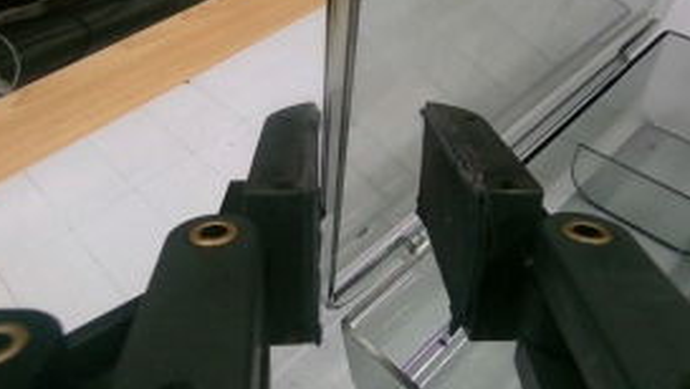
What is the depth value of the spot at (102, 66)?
I'd estimate 33.6 centimetres.
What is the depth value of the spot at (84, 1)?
I'd estimate 175.6 centimetres.
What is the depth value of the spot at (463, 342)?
I'd estimate 18.1 centimetres.
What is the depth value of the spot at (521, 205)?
I'd estimate 7.5 centimetres.
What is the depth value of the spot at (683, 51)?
I'd estimate 21.4 centimetres.
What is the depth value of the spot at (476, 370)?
I'd estimate 17.5 centimetres.
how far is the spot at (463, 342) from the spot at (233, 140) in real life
Approximately 13.8 centimetres.
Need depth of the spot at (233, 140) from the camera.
It's roughly 25.5 centimetres from the lens.
